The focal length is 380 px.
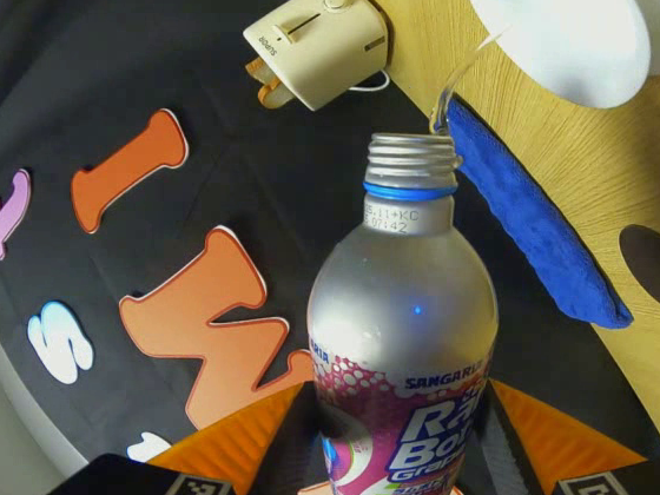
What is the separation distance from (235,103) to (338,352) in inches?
21.35

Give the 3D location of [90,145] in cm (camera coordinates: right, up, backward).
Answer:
(-43.2, 19.4, -54.6)

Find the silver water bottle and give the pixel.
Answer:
(402,336)

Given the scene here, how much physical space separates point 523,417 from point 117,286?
27.65 inches

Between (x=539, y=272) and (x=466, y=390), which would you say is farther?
(x=539, y=272)

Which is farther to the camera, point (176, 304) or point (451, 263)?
point (176, 304)

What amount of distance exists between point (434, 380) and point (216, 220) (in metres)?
0.547

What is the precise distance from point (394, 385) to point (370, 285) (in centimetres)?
3.2

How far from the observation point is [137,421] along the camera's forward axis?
2.188 feet

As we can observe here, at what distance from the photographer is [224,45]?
0.500m

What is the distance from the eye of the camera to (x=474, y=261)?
4.00 inches

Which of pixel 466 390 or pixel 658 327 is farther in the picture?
pixel 658 327

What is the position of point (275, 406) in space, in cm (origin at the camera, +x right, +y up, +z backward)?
(-2.2, -6.4, -12.4)

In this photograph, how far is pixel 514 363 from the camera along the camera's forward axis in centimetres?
48.3

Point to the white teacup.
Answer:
(559, 14)

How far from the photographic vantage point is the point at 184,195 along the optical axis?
576 millimetres

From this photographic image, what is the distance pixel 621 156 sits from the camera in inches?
7.01

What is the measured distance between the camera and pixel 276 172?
571 millimetres

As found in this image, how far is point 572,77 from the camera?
10.2 centimetres
